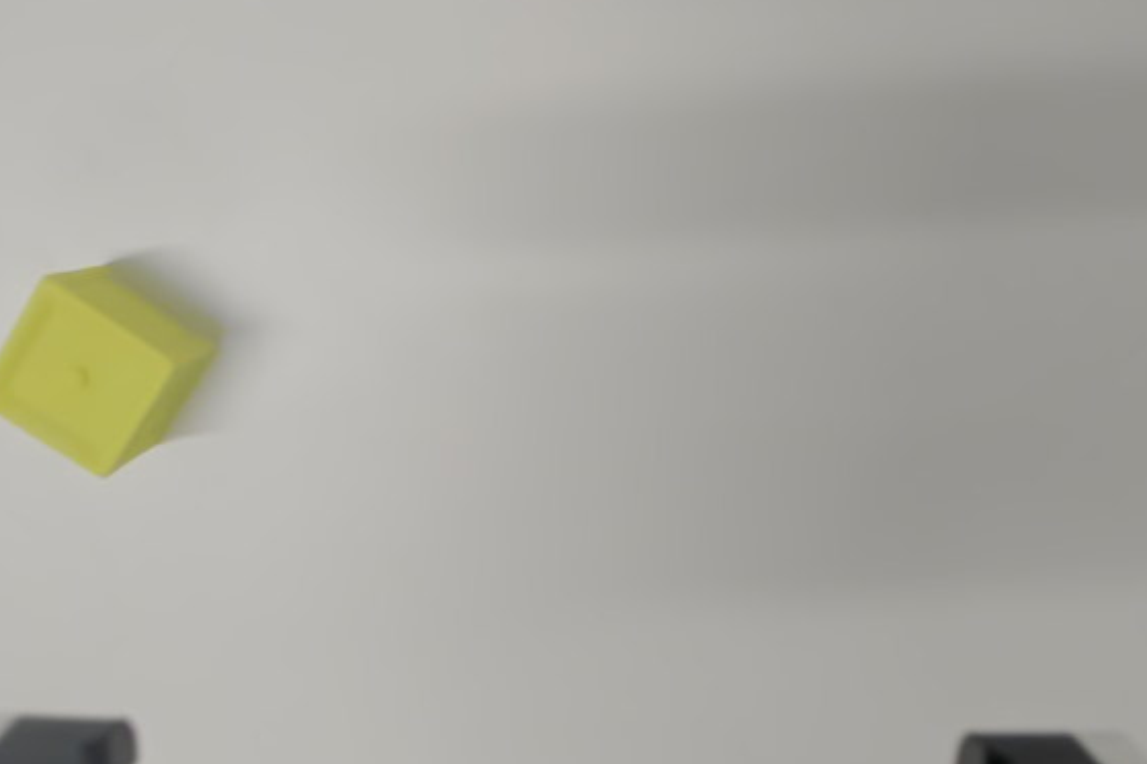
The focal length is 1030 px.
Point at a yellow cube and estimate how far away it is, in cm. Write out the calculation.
Location: (97, 371)
Opposite edges: (23, 312), (183, 411)
Size in pixels = √((183 - 23)² + (411 - 312)²) = 188 px
Actual size ≈ 7.3 cm
Depth = focal length · actual size / size in pixels = 1030 · 7.3 / 188 = 40.0 cm
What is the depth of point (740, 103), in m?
0.41
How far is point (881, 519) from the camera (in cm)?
45.5
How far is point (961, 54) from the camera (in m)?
0.41
